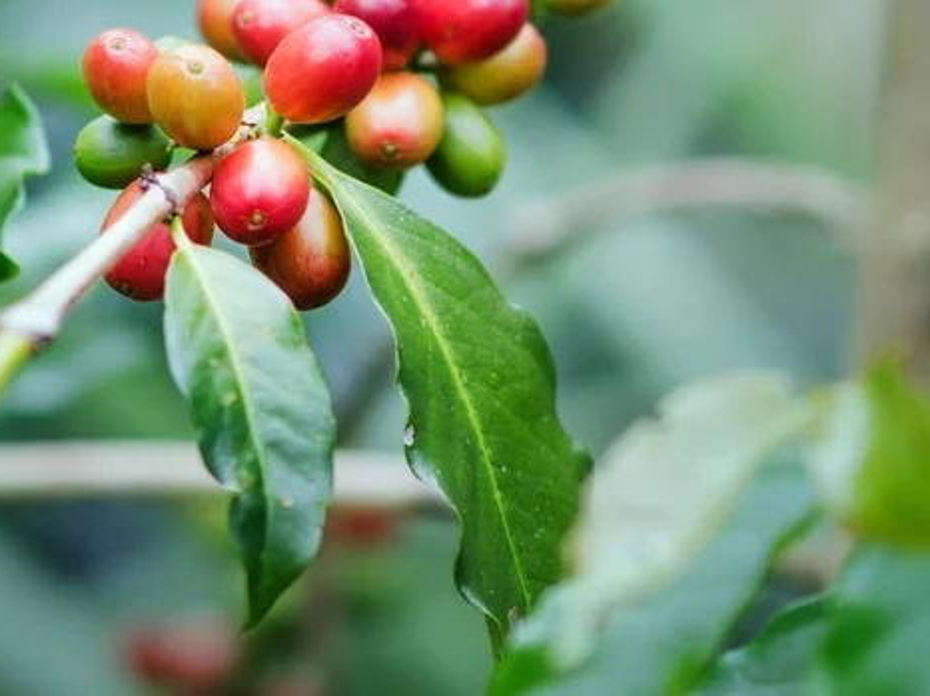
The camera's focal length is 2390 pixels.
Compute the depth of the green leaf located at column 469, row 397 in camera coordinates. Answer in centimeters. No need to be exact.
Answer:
roughly 29 cm
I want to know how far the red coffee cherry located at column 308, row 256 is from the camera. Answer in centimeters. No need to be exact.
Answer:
roughly 29 cm
